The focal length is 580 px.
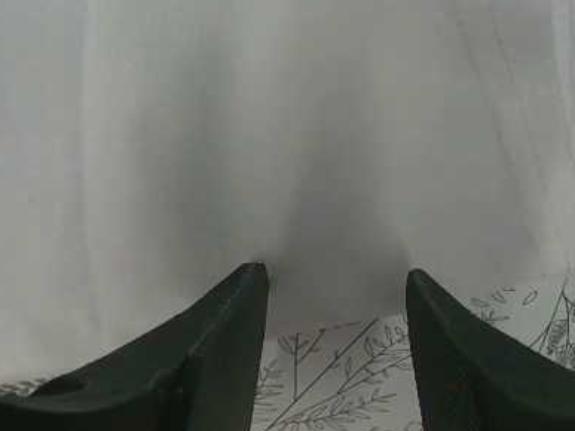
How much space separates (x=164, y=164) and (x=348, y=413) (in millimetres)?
104

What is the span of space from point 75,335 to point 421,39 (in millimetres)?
123

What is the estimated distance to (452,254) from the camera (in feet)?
0.52

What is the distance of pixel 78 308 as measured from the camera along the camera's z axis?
0.540 feet

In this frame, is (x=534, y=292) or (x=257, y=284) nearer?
(x=257, y=284)

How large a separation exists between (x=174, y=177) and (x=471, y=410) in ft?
0.31

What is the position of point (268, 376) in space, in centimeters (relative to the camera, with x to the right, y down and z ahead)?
(-0.6, 5.0, 18.1)

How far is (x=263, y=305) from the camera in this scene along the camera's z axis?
14.5cm

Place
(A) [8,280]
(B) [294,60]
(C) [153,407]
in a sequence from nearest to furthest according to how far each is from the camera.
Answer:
(C) [153,407], (B) [294,60], (A) [8,280]

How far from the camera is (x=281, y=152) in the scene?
140 millimetres

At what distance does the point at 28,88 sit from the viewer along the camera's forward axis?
0.13 meters

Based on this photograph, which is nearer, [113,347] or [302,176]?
[302,176]

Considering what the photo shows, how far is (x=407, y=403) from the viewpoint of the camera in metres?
0.19

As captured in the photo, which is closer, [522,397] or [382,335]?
[522,397]

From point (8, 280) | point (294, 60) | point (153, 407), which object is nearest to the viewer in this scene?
point (153, 407)

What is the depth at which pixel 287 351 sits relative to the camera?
0.575ft

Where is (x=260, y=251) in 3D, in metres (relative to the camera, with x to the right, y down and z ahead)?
(-0.007, 0.010, 0.155)

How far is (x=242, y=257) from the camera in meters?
0.16

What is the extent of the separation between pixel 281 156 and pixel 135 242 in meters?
0.04

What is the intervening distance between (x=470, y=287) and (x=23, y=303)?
4.86 inches

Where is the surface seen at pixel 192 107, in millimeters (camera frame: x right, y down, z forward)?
(-21, -24, 134)

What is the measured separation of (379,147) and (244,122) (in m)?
0.03

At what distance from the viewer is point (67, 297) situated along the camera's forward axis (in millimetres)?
162
